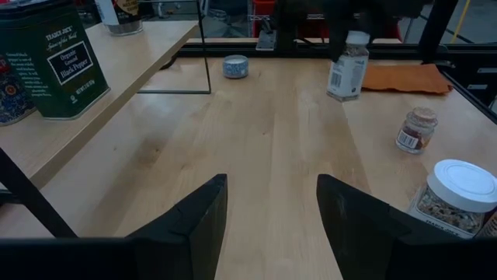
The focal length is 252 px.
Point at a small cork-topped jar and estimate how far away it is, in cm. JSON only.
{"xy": [414, 130], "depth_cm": 36.3}
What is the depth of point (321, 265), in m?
0.253
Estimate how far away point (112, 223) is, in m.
0.298
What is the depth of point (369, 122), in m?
0.446
